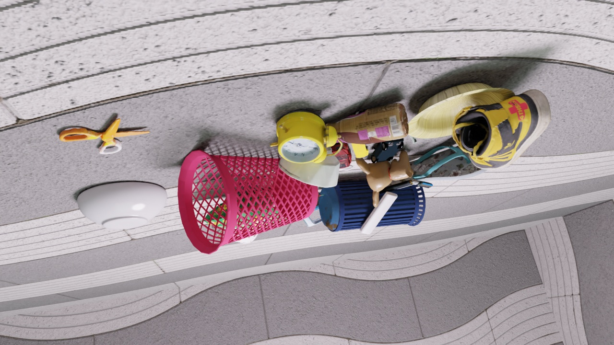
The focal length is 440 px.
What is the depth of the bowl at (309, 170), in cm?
81.7
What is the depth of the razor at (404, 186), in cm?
103.0
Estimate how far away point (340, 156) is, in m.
0.887
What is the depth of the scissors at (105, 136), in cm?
66.7
